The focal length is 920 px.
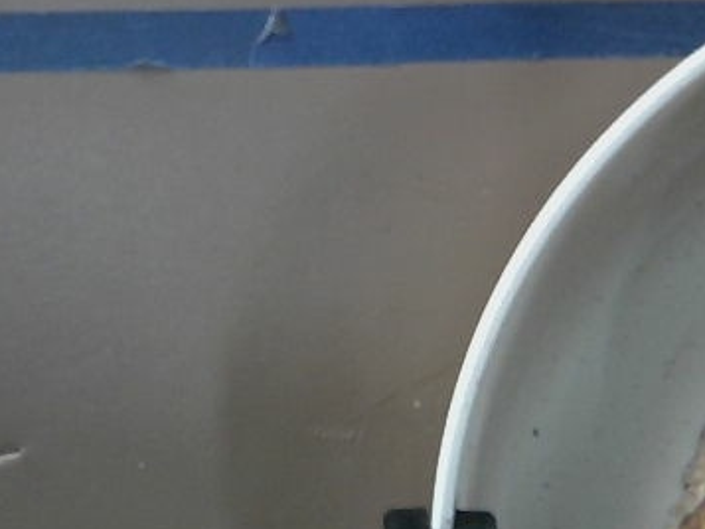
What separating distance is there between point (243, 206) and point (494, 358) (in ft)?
0.173

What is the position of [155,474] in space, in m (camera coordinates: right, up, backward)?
(-0.036, -0.039, -0.169)

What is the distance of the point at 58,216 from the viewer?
159 millimetres

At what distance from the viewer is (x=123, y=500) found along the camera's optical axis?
0.557 ft

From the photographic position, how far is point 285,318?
166mm

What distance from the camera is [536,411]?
16.9 centimetres

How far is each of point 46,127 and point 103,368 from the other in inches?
1.71

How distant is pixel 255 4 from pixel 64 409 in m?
0.079

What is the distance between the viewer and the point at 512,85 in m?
0.161

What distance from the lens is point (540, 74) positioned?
16.1cm

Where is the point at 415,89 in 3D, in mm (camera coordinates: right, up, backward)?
(11, 31, -160)

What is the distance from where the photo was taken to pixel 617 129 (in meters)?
0.156

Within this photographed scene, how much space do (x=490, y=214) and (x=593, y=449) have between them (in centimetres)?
4.8

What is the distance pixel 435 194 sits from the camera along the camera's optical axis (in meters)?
0.163

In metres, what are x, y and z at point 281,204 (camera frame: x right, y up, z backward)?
(-0.013, 0.011, -0.162)

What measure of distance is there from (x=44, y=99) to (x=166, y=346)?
0.048 metres

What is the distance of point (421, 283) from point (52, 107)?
0.233 ft

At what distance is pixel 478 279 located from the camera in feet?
0.548
